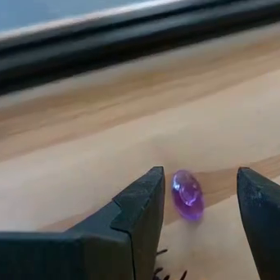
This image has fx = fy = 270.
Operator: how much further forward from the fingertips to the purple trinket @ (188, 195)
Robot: Roughly 0.6 in
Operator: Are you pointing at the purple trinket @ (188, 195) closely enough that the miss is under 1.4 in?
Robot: Yep
